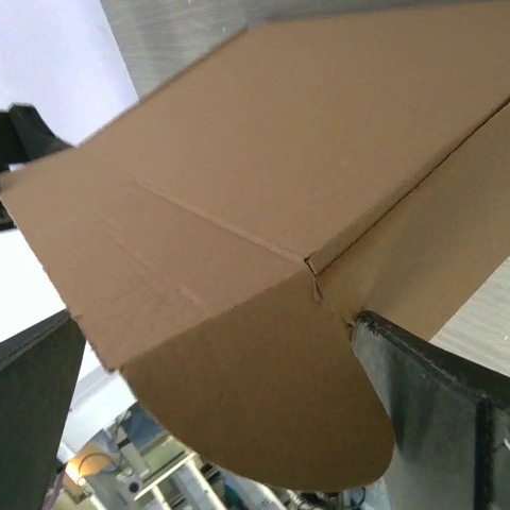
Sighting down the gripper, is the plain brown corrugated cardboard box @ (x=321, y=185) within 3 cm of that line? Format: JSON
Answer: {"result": false}
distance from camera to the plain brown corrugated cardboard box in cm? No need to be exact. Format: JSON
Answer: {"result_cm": 15}
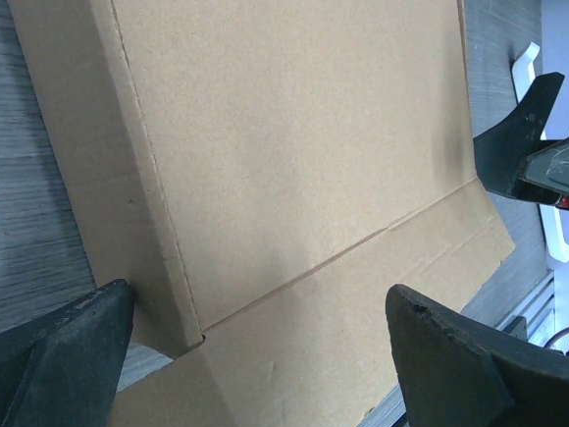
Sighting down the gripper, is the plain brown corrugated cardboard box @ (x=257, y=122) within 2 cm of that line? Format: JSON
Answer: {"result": false}
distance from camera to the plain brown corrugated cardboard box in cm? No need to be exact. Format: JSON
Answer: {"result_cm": 16}
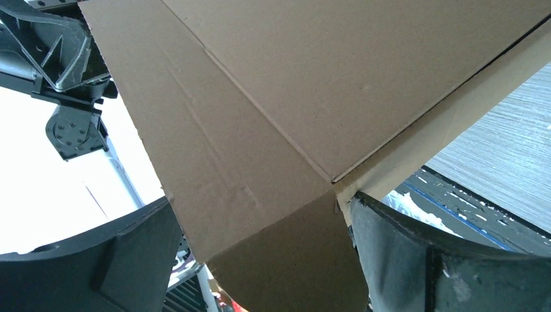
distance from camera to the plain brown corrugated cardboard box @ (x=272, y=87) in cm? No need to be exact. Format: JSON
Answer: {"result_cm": 14}
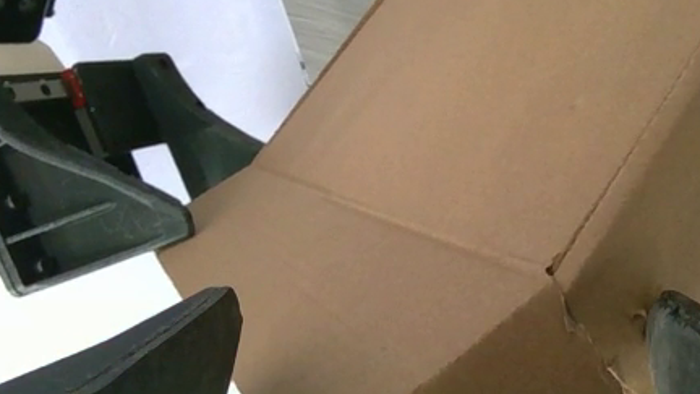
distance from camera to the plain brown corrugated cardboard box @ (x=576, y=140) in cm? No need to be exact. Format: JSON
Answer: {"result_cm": 16}
